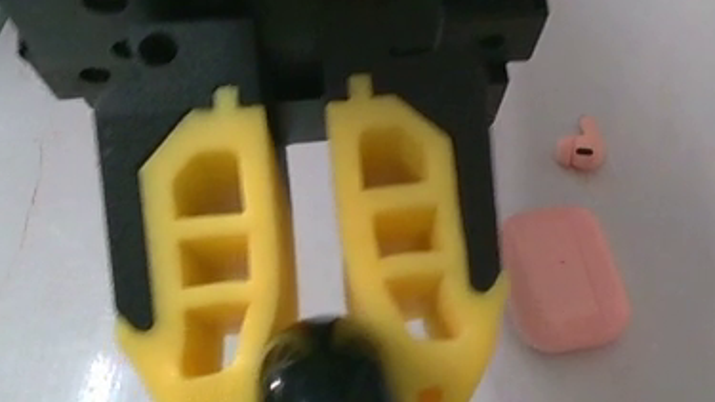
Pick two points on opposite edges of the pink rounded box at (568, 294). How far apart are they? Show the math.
Actual size ~ 5.9 cm
Edges: (553, 205), (578, 352)
Size in pixels = sqrt((578 - 553)**2 + (352 - 205)**2) = 149 px
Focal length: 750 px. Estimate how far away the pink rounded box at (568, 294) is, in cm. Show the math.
Distance = focal length * actual size / size in pixels = 750 * 5.9 / 149 = 29.7 cm
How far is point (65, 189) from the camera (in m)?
0.336
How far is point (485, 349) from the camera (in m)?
0.119
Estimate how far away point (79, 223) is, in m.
0.324
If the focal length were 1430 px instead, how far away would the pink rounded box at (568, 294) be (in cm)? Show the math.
Distance = focal length * actual size / size in pixels = 1430 * 5.9 / 149 = 56.6 cm
